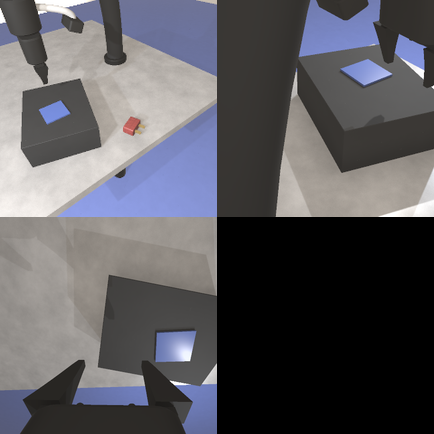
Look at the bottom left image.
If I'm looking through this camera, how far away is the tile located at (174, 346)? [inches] It's 6.1 in away.
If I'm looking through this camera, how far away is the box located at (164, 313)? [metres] The box located at (164, 313) sits about 0.141 m away.
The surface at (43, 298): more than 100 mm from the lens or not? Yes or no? Yes.
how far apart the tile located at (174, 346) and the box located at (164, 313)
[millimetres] Close to 57 mm.
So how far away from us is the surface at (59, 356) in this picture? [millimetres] That's 309 mm.
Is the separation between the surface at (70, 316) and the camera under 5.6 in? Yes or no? No.
